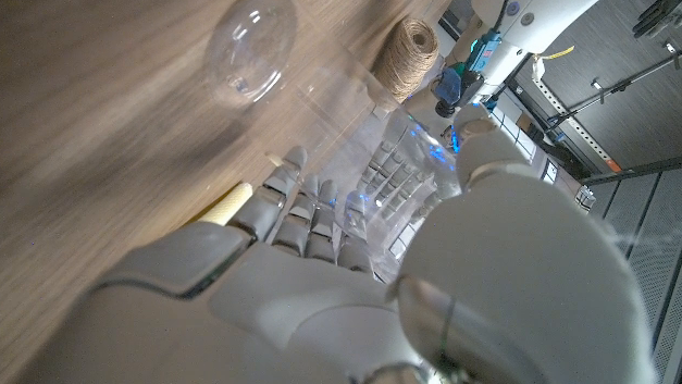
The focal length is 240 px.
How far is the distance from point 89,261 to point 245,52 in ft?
0.47

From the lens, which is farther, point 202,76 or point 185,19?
point 202,76

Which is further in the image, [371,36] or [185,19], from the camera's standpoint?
[371,36]

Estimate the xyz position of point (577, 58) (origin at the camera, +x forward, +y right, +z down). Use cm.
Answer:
(149.9, 147.4, -76.9)

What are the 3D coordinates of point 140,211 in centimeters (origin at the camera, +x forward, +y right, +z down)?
(15.2, -12.3, 1.1)

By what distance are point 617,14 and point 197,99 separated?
6.922ft

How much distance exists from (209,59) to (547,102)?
2.34 metres

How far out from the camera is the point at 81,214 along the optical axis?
11.6 centimetres

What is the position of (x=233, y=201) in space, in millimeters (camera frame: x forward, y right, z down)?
(243, -106, 9)

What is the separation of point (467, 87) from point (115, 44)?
0.745 feet

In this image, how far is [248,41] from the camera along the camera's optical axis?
12.8cm

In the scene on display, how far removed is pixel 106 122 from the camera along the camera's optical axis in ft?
0.32

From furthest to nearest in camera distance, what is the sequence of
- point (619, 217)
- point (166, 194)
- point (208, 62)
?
point (619, 217) > point (166, 194) > point (208, 62)

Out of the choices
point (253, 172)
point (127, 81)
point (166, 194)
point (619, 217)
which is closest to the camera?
point (127, 81)

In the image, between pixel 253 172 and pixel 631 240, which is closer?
pixel 253 172

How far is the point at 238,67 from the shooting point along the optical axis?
0.428ft

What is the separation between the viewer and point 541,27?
188mm

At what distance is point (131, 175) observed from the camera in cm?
12.6

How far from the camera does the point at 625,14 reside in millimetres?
1270

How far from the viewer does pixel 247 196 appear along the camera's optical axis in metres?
0.26

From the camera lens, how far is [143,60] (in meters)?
0.09

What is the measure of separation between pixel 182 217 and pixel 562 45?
85.84 inches
